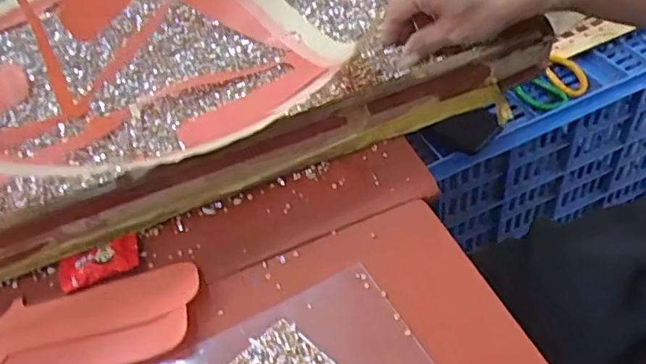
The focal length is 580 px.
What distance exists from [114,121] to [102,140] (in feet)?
0.06

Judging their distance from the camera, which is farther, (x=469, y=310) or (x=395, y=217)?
(x=395, y=217)

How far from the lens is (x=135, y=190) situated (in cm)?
36.0

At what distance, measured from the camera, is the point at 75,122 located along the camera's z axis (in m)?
0.45

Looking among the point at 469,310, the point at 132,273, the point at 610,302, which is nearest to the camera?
the point at 469,310

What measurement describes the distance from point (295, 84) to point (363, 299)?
0.18 m

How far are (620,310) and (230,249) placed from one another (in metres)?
0.27

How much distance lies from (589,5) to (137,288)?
0.34 metres

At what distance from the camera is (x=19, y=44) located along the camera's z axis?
20.85 inches

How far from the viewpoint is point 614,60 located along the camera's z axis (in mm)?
873

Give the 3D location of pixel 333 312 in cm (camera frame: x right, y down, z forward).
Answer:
(0.6, 7.3, 32.5)

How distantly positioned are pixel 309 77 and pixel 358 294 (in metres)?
0.18

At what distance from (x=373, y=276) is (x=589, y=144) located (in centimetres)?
70.5

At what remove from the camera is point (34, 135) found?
1.465 feet

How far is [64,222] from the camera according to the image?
355 millimetres

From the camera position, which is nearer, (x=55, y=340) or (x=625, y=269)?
(x=55, y=340)

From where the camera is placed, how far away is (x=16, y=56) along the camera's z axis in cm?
52.5

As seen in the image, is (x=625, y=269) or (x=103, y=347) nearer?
(x=103, y=347)

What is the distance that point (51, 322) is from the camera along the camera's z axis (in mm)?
338

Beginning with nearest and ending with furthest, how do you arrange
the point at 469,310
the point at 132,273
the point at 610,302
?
the point at 469,310, the point at 132,273, the point at 610,302

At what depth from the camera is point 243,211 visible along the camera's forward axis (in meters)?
0.38

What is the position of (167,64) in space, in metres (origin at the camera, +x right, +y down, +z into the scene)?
(-0.130, -0.098, 0.484)

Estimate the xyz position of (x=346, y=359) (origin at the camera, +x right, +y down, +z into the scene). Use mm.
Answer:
(12, 94, 305)
